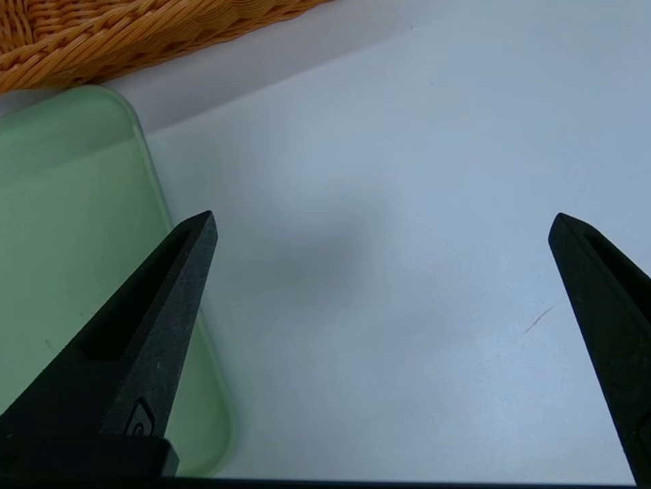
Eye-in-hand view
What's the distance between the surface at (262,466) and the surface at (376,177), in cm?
Around 19.7 centimeters.
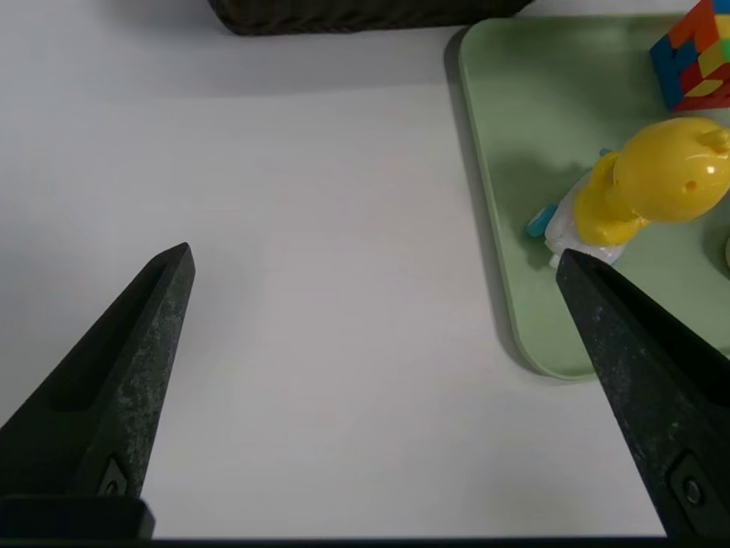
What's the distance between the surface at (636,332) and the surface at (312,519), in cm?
Around 24.2 centimeters.
